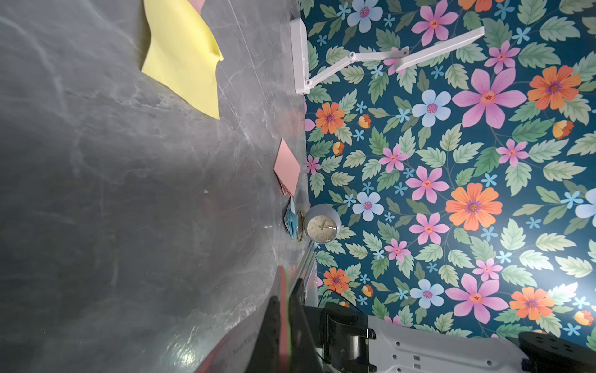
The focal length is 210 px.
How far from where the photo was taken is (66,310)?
0.097 metres

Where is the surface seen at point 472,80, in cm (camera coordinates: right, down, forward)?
(46.3, -25.2, 52.0)

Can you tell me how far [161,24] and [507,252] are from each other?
2.742 ft

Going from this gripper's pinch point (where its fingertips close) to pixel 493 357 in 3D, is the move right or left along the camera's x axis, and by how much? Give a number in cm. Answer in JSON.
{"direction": "right", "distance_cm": 27.3}

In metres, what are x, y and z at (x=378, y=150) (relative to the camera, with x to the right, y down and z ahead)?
(0.267, -0.102, 0.612)

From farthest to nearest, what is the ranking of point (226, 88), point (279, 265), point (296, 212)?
point (296, 212)
point (279, 265)
point (226, 88)

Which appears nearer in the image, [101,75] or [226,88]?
[101,75]

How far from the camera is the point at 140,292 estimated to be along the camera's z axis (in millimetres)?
131

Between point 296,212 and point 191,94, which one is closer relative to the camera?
point 191,94

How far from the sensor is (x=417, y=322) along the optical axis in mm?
658

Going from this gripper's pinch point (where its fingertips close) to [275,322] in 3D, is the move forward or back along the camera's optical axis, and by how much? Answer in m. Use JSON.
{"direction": "back", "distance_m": 0.020}

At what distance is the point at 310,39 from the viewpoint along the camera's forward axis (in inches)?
24.21

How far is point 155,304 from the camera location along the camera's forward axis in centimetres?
14.1

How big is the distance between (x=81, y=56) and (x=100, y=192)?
64 mm

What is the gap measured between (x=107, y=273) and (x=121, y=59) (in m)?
0.115

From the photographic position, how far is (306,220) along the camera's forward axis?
0.497 m

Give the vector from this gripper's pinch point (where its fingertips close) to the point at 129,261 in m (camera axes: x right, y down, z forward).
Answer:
(-0.096, -0.009, 0.030)

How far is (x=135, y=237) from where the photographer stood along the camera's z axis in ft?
0.422

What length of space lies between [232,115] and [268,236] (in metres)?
0.180

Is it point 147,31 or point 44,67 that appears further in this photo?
point 147,31

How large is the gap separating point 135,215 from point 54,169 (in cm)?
4.4

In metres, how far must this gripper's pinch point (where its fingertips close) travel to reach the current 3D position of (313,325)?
0.322

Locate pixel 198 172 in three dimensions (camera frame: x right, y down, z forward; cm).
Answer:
(-7.8, -1.2, 18.2)

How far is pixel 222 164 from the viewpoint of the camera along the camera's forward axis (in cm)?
21.5

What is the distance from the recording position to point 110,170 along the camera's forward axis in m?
0.116

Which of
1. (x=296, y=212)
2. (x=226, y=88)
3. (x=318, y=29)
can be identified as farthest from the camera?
(x=318, y=29)

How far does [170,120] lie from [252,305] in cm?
23.1
